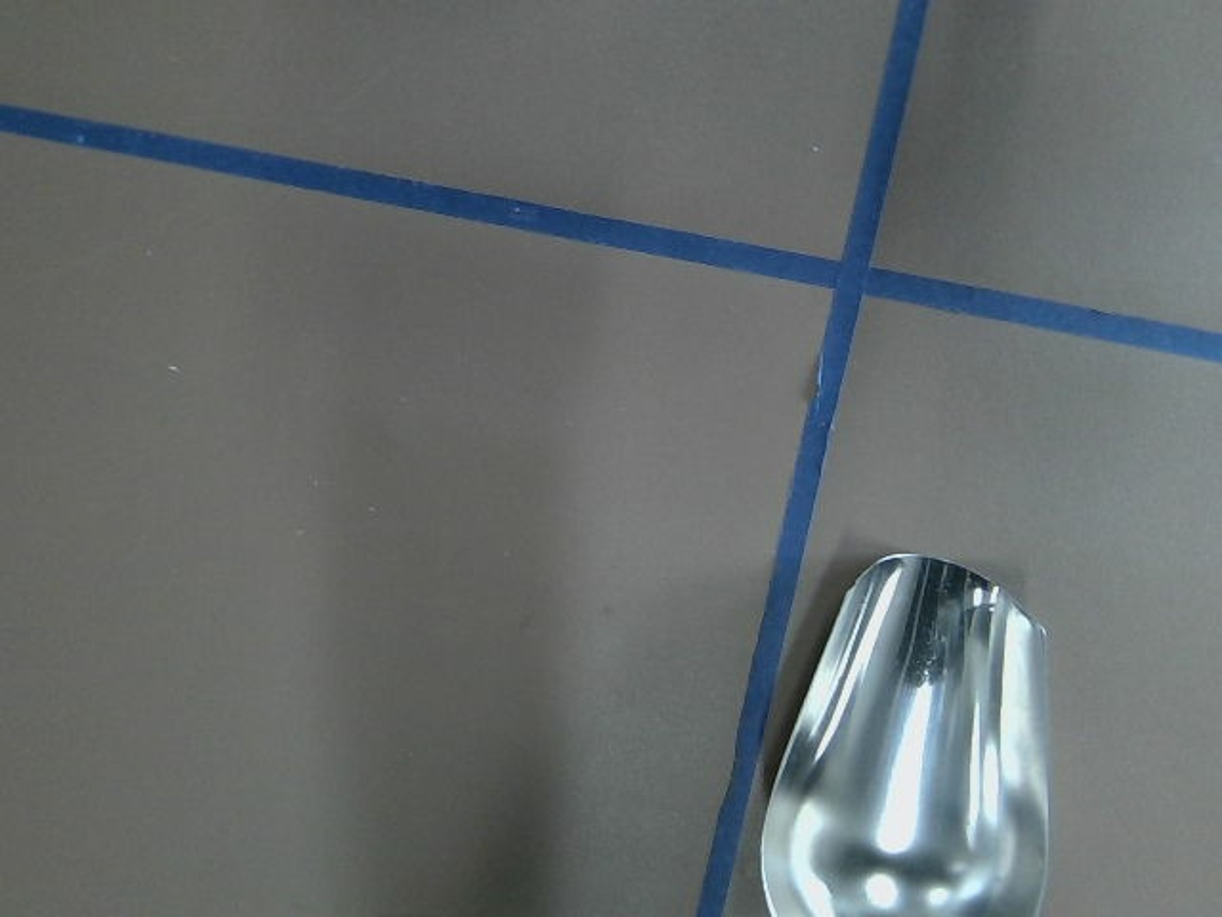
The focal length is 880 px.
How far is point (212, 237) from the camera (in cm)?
32.7
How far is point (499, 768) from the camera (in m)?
0.344
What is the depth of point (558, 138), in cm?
31.6
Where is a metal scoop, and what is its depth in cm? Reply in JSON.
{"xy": [909, 793], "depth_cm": 31.7}
